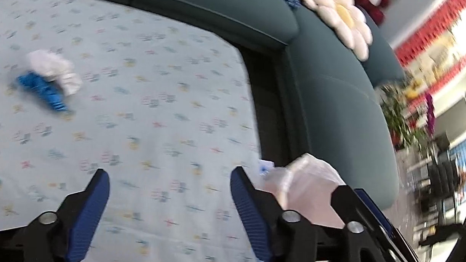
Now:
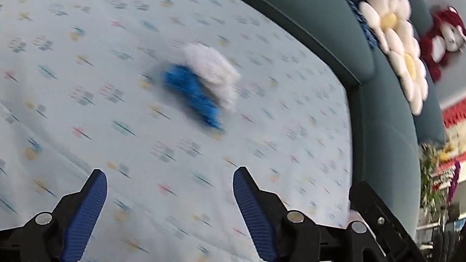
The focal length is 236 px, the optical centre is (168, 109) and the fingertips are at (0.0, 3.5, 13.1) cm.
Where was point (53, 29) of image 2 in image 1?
out of view
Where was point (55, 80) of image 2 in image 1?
out of view
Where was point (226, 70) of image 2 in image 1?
[57, 63]
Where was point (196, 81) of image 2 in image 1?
[41, 78]
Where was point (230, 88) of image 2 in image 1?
[66, 77]
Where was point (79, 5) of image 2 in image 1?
out of view
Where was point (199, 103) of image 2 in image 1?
[44, 95]
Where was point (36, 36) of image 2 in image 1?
out of view
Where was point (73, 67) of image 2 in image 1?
out of view
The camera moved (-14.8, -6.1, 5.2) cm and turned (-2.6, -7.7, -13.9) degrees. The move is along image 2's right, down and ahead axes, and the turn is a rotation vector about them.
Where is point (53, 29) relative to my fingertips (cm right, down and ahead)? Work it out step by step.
Same point in image 1: out of view, so can't triangulate
Estimated depth ≈ 23.4 cm
Right of the camera ≈ -13.1 cm
Down from the camera ≈ -9.0 cm
Offset = (right, down, depth) - fingertips = (-13.1, -9.0, 23.4) - (0.0, 3.5, 13.1) = (-13.1, -12.5, 10.3) cm
Between the fingers? no
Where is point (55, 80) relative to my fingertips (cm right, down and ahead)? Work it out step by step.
Same point in image 1: out of view, so can't triangulate
Estimated depth ≈ 21.7 cm
Right of the camera ≈ -11.5 cm
Down from the camera ≈ -2.9 cm
Offset = (right, down, depth) - fingertips = (-11.5, -2.9, 21.7) - (0.0, 3.5, 13.1) = (-11.5, -6.4, 8.6) cm
Between the fingers? no
